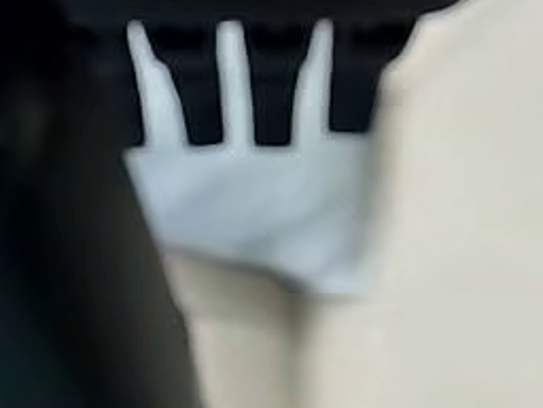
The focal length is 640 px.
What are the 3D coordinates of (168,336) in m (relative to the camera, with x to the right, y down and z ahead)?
(-0.011, 0.015, 0.073)

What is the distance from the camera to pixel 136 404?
0.224 feet

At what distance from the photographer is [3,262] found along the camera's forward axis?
5.4 cm

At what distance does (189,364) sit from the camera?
0.257 ft

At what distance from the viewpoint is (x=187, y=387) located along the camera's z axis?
77 millimetres

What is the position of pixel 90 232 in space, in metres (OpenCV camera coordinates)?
(-0.017, 0.003, 0.061)

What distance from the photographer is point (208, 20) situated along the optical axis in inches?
3.07

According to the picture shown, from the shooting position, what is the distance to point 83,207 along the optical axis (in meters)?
0.059

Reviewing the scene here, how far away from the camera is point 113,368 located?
0.214ft

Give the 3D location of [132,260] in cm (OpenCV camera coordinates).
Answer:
(-1.4, 0.6, 6.6)

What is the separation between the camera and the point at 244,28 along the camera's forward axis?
10.7 centimetres

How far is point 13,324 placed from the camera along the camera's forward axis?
0.057 meters
